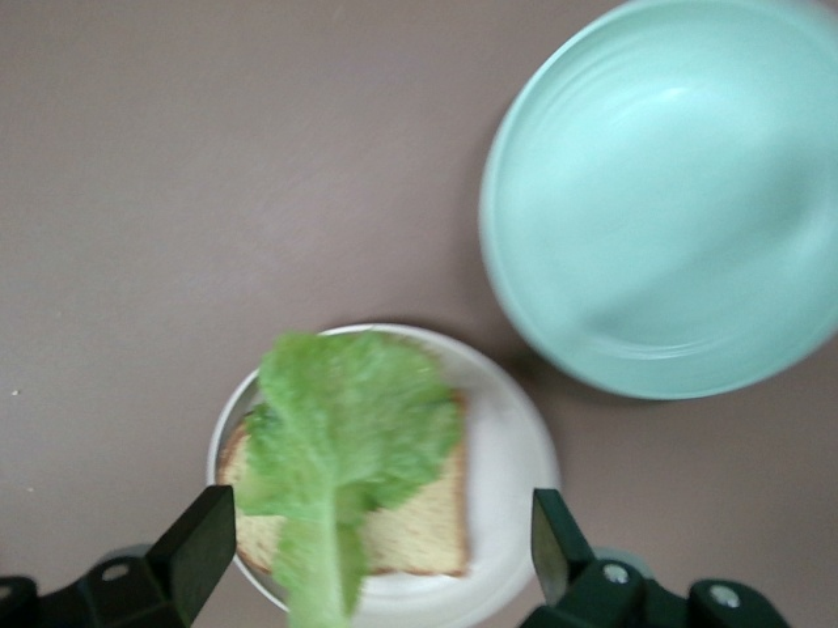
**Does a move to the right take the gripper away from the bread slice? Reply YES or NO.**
NO

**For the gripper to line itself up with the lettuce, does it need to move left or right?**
left

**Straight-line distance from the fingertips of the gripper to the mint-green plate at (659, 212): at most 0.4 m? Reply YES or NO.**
YES

